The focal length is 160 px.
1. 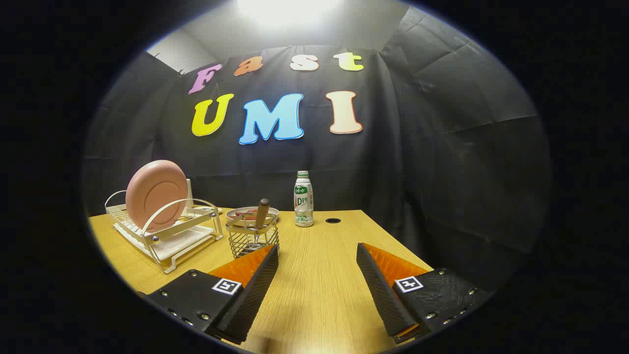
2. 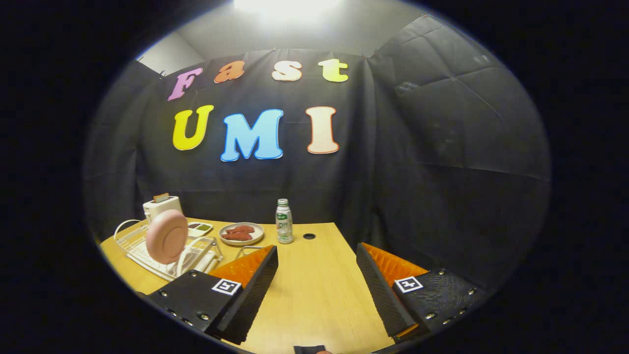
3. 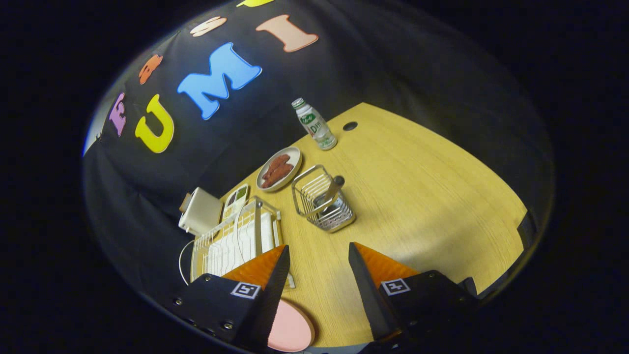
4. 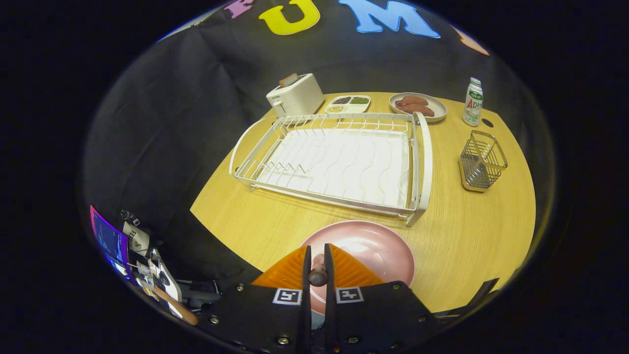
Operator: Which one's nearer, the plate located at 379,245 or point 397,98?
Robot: plate located at 379,245
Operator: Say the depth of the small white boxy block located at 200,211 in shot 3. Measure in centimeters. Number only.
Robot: 53.3
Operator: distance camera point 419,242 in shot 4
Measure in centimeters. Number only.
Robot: 21.2
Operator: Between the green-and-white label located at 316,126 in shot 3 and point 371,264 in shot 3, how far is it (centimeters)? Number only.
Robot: 42.9
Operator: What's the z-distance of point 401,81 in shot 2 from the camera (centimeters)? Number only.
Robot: 57.8
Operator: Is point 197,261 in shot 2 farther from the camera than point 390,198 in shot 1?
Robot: No.
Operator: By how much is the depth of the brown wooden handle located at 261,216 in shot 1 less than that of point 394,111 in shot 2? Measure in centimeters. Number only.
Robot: 46.4
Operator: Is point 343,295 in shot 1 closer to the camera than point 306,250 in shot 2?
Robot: Yes.
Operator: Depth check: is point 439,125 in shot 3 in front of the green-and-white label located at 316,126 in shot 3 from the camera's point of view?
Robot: No.
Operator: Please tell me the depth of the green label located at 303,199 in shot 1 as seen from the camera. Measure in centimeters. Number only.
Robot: 51.2
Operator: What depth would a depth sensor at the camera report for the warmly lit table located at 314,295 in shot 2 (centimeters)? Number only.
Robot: 30.0
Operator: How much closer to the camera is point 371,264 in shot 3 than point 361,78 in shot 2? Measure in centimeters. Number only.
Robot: 68.4
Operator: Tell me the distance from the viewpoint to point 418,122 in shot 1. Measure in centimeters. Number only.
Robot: 59.0
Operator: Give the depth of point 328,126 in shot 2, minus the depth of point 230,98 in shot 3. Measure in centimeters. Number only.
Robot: 31.0
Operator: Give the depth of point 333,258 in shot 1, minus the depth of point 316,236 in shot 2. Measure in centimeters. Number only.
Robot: -40.1
